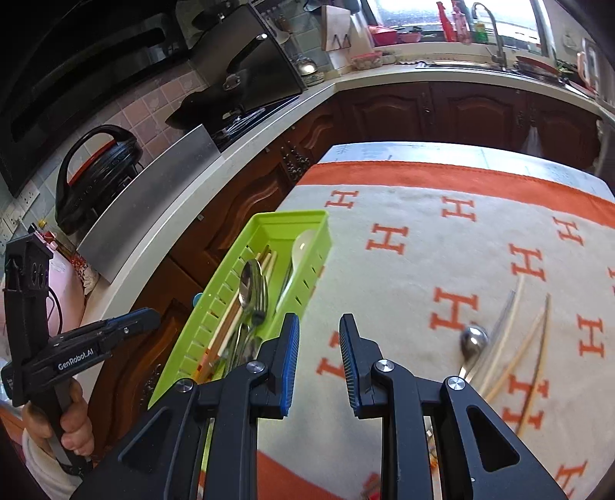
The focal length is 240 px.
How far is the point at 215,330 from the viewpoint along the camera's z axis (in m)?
0.265

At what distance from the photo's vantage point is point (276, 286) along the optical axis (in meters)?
0.284

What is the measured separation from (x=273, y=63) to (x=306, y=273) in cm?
83.5

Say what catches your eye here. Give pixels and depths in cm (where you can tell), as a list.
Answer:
- loose metal spoon (474, 342): 16.3 cm
- tray (211, 309): 26.1 cm
- faucet (499, 52)

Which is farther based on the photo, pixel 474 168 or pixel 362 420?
pixel 474 168

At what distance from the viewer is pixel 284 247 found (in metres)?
0.325

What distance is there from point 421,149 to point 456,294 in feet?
1.048

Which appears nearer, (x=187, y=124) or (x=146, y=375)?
(x=146, y=375)

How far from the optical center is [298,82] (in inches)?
26.70

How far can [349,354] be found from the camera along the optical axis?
89 millimetres

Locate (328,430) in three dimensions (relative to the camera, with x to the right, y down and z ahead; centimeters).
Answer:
(0.8, 14.2, 16.3)

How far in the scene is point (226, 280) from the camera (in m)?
0.282

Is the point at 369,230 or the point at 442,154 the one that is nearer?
the point at 369,230

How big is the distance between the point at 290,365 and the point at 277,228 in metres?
0.262

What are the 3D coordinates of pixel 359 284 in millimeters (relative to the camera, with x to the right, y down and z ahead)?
(44, 22, 249)

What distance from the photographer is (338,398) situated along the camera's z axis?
0.592ft

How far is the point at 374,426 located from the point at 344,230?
233 millimetres

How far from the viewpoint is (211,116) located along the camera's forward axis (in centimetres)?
55.9
